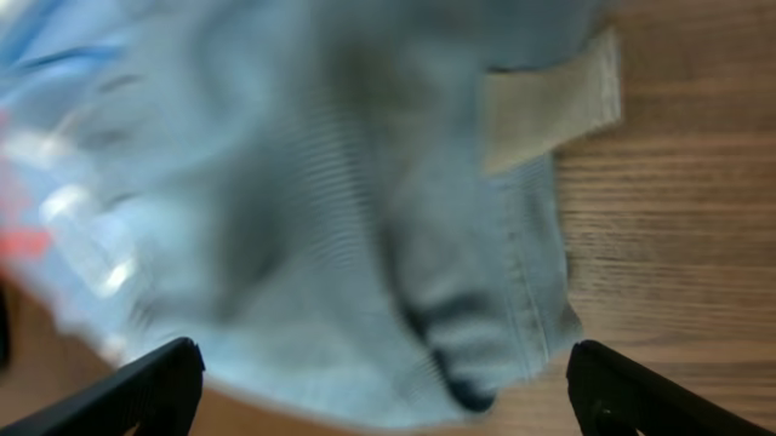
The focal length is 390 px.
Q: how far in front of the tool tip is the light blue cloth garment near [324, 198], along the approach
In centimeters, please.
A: 7.0cm more.
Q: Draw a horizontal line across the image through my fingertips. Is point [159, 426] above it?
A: No.
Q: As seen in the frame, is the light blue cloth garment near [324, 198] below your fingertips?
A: No.
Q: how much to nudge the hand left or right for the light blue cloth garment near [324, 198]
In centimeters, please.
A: My estimate is 2.4cm to the left.
